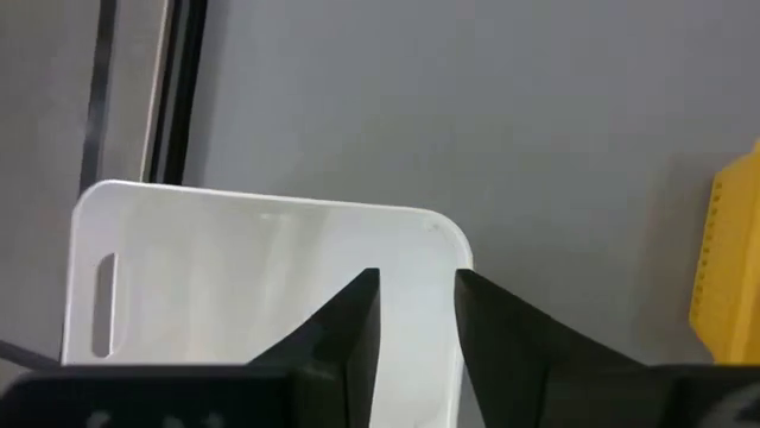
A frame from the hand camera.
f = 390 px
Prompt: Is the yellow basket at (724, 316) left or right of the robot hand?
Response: Going by the photo, right.

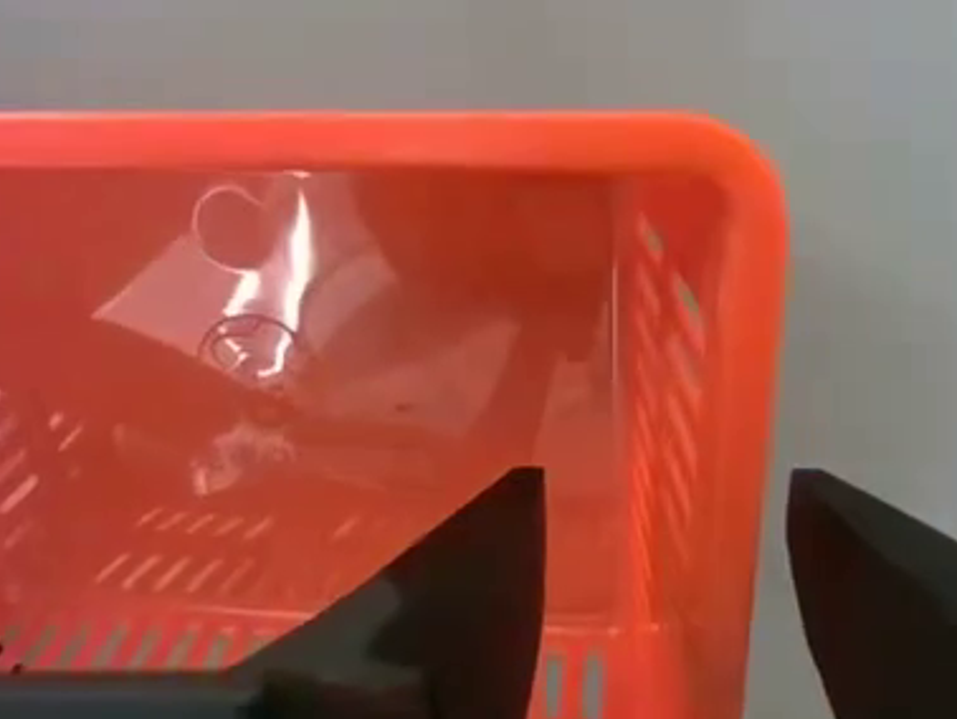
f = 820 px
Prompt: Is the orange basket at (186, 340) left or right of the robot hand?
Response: Going by the photo, left.

